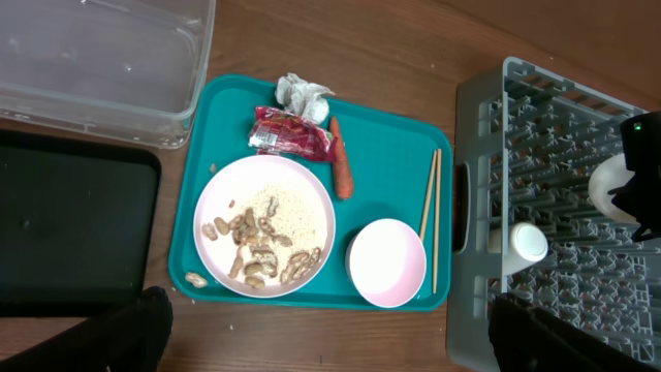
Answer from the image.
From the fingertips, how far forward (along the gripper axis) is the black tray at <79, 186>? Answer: 0.281 metres
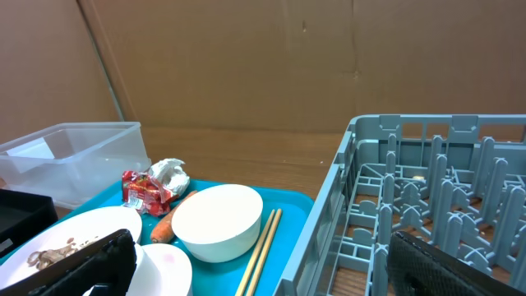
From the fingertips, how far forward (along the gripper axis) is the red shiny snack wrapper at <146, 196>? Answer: 0.305 metres
